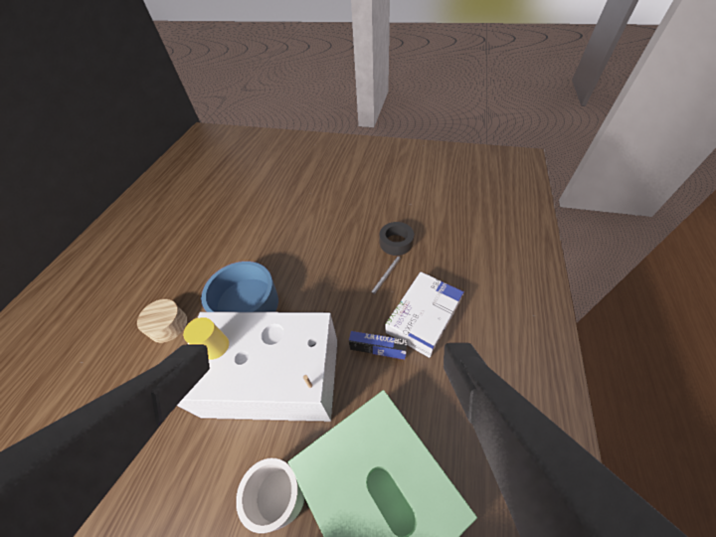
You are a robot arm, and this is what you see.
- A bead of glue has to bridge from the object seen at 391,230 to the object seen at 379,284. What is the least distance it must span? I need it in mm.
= 4
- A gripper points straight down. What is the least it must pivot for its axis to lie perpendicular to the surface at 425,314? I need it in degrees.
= 0
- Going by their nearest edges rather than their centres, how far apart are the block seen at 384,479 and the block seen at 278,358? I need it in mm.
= 17
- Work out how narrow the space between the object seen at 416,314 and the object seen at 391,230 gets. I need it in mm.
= 52
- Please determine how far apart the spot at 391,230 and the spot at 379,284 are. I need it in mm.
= 94
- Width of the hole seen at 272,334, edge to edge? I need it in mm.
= 23
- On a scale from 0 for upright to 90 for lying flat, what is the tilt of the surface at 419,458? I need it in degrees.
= 90
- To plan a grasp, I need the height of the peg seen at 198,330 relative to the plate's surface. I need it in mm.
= 36
